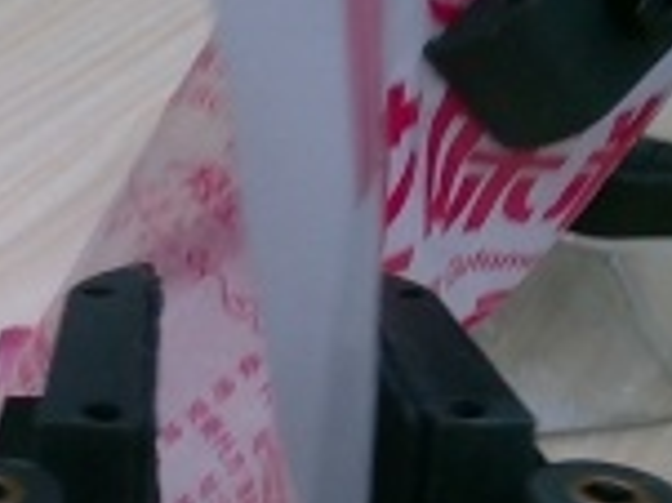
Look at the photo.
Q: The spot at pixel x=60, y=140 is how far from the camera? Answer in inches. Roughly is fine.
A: 11 in
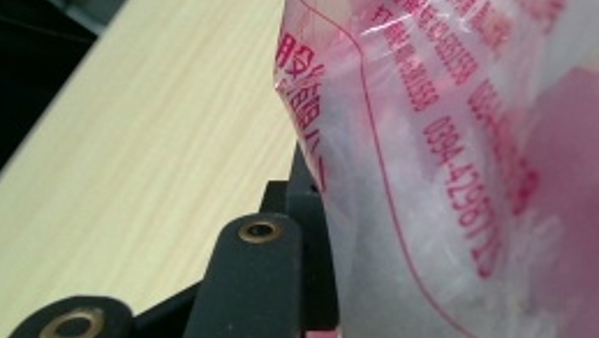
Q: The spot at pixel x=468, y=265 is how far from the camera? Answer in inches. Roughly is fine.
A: 3 in
